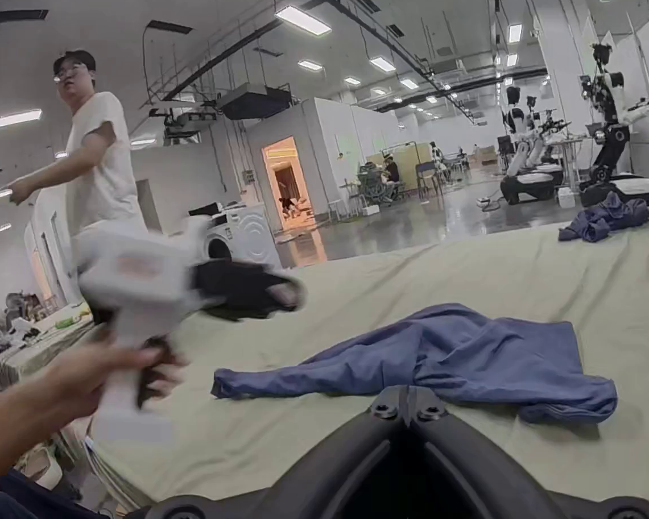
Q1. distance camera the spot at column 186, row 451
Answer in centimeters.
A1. 43.5

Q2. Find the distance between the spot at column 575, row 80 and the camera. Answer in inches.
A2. 157.3

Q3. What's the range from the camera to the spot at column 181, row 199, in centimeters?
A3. 758.7

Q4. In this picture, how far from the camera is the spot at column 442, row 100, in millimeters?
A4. 7034

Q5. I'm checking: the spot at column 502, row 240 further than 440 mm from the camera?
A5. yes

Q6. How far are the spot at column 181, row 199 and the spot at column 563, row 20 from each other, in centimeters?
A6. 916.6

